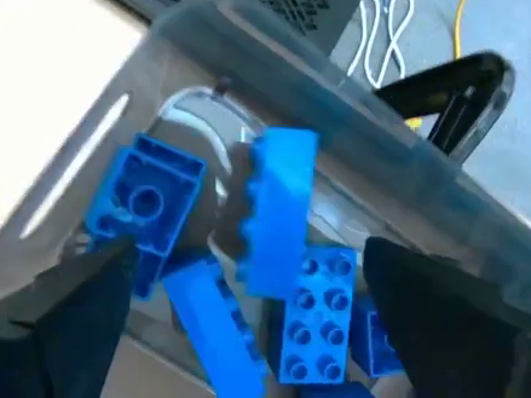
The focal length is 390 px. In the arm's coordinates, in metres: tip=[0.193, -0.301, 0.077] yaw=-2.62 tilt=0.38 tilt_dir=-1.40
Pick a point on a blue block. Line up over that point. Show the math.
Blue block: at (280, 186)
Going straight down, the gripper lands at: (217, 220)
Gap right in the picture ≈ 0.021 m
Gap up in the picture ≈ 0.016 m
Picture right, in the arm's axes = (cos(yaw), sin(yaw)) = (cos(-2.62), sin(-2.62)) = (-0.867, -0.498)
Picture up, in the arm's axes = (-sin(yaw), cos(yaw)) = (0.498, -0.867)
Move = gap right × picture right + gap up × picture up = 0.021 × (-0.867, -0.498) + 0.016 × (0.498, -0.867) = (-0.010, -0.024) m
New position = tip + move = (0.193, -0.301) + (-0.010, -0.024) = (0.183, -0.325) m
Distance to move = √((-0.010)² + (-0.024)²) = 0.026 m
Lined up before the move (within 0.02 m)? 0.026 ≥ 0.02, so no
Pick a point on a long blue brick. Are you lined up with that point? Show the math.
Long blue brick: at (145, 197)
Going straight down, the gripper lands at: (217, 220)
Gap right in the picture ≈ -0.032 m
Gap up in the picture ≈ 0.013 m
Picture right, in the arm's axes = (cos(yaw), sin(yaw)) = (cos(-2.62), sin(-2.62)) = (-0.867, -0.498)
Picture up, in the arm's axes = (-sin(yaw), cos(yaw)) = (0.498, -0.867)
Move = gap right × picture right + gap up × picture up = -0.032 × (-0.867, -0.498) + 0.013 × (0.498, -0.867) = (0.034, 0.005) m
New position = tip + move = (0.193, -0.301) + (0.034, 0.005) = (0.227, -0.296) m
Distance to move = √(0.034² + 0.005²) = 0.034 m
Lined up (within 0.02 m)? 0.034 ≥ 0.02, so no
